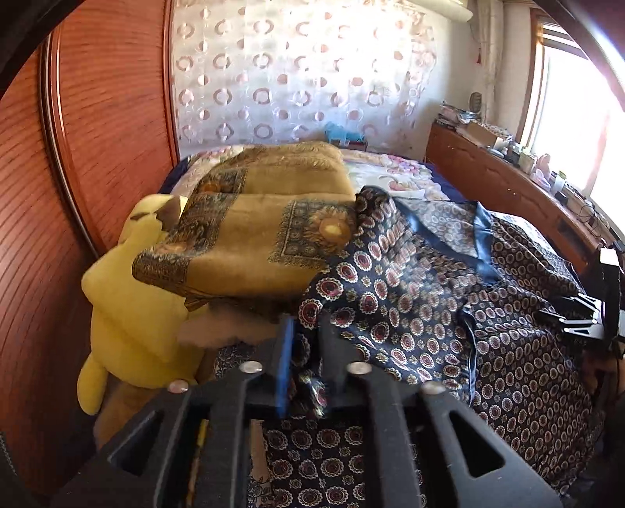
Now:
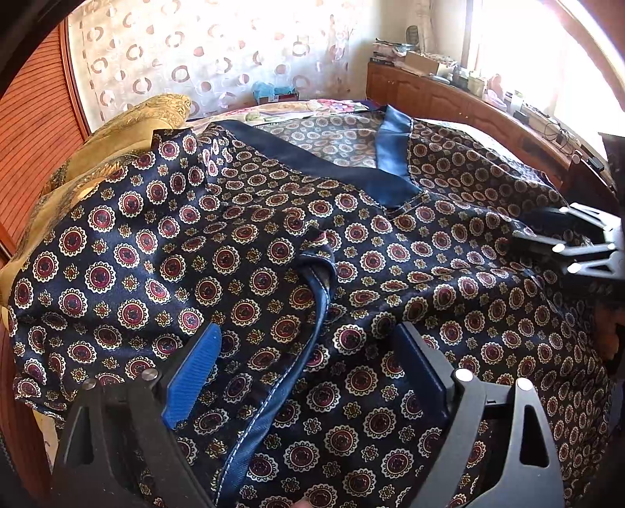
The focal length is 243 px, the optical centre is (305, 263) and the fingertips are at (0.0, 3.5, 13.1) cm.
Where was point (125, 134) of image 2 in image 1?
[317, 177]
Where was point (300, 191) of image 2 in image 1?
[449, 267]
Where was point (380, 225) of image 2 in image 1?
[483, 296]
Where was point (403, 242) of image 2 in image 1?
[492, 307]
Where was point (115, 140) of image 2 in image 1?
[306, 178]
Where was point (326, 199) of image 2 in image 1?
[463, 275]
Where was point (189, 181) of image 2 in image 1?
[390, 241]
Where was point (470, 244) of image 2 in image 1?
[521, 312]
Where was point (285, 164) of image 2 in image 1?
[429, 242]
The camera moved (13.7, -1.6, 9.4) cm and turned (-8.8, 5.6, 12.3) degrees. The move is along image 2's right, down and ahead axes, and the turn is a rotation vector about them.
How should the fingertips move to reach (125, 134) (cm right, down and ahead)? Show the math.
Same point in image 1: (317, 177)
Lens distortion: too large to triangulate
Depth ≈ 15.6 cm
Right of the camera ≈ -17.1 cm
Down from the camera ≈ -12.3 cm
Offset = (right, down, depth) - fingertips = (-17.1, -12.3, 15.6) - (0.0, 3.5, 13.1) = (-17.1, -15.8, 2.5) cm
Between the fingers? no
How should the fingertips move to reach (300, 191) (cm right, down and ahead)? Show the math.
Same point in image 1: (449, 267)
Lens distortion: too large to triangulate
Depth ≈ 16.1 cm
Right of the camera = (x - centre x) × depth / focal length = (300 - 305) × 16.1 / 243 = -0.3 cm
Down from the camera = (y - centre y) × depth / focal length = (191 - 263) × 16.1 / 243 = -4.8 cm
Offset = (right, down, depth) - fingertips = (-0.3, -4.8, 16.1) - (0.0, 3.5, 13.1) = (-0.3, -8.3, 3.0) cm
Between the fingers? no
